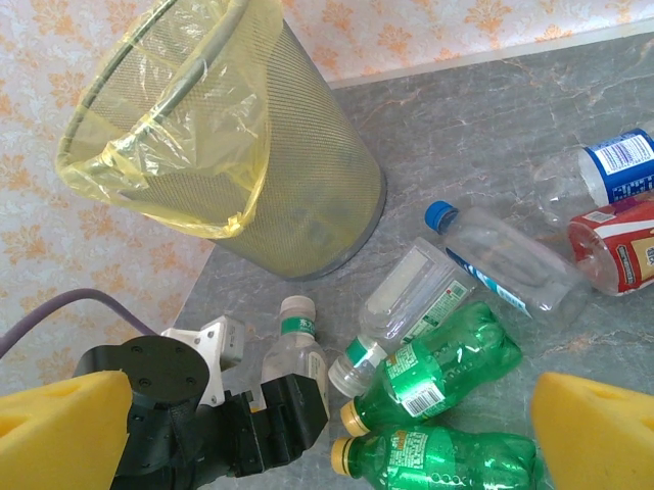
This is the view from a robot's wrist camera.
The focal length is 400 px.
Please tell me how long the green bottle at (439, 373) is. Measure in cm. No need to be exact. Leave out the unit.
14
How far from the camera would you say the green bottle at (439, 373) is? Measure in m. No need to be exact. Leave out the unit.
0.31
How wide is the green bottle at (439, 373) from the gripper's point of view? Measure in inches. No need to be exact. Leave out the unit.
2
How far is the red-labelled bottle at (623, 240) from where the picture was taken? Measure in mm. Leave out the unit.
272
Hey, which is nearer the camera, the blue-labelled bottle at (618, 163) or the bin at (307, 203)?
blue-labelled bottle
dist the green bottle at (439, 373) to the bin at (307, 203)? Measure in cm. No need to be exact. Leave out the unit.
20
